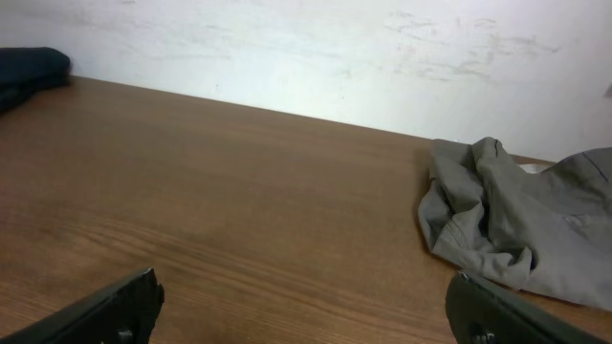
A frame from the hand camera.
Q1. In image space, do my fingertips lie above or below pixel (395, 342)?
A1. In the frame, the fingertips are above pixel (395, 342).

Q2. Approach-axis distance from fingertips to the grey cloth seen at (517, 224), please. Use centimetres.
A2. That'd be 18.6 cm.

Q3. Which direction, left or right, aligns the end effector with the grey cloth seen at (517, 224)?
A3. Going by the photo, right.

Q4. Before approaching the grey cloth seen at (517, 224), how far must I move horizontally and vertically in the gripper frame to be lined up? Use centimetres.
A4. It's 21.2 cm to the right and 10.4 cm down.

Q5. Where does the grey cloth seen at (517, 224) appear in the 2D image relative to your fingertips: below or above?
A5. The grey cloth seen at (517, 224) appears above the fingertips in the 2D image.

